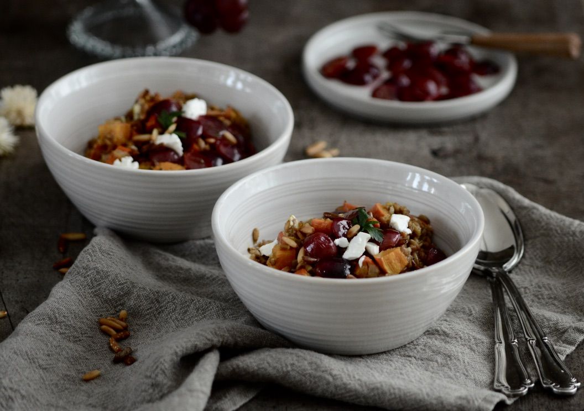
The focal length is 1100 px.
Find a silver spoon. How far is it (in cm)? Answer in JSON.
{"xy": [499, 269], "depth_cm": 65.7}
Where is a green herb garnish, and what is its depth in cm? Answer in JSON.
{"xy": [367, 225], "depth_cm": 60.4}
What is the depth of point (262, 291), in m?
0.568
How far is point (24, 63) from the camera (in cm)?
93.1
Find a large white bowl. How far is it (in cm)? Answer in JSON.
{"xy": [342, 298], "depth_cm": 55.2}
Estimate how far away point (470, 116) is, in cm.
86.6
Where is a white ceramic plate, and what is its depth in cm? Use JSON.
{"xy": [400, 109], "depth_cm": 83.6}
